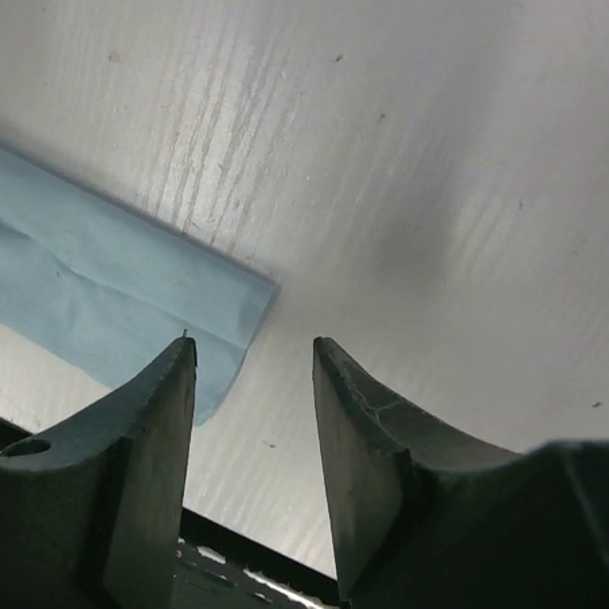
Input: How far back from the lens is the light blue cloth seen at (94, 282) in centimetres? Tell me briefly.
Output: Close to 18.7 centimetres.
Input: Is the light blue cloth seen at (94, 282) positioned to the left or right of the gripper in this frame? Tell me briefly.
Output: left
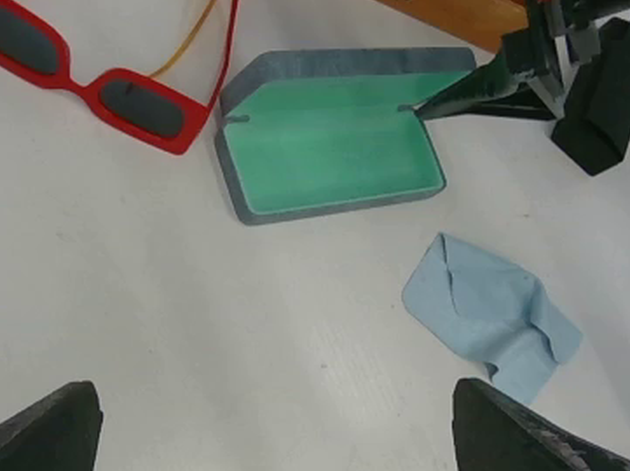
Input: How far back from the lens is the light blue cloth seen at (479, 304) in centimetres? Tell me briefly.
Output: Close to 48.2 centimetres.
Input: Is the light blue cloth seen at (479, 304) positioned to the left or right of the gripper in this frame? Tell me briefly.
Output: right
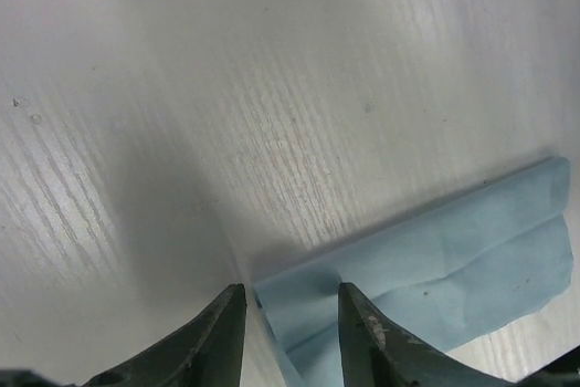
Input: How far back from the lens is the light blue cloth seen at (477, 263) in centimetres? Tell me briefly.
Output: Close to 17.9 centimetres.
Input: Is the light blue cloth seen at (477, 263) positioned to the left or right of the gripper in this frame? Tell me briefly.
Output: right
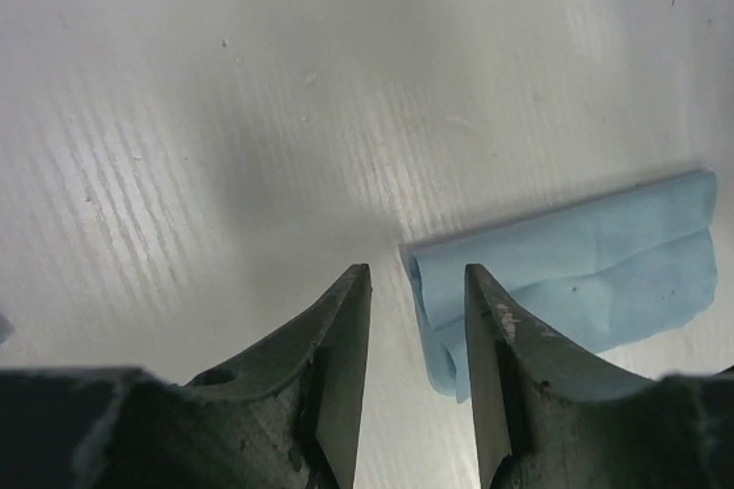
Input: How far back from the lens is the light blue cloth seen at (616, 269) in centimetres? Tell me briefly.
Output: Close to 21.1 centimetres.
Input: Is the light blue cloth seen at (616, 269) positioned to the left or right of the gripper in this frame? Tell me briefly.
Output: right
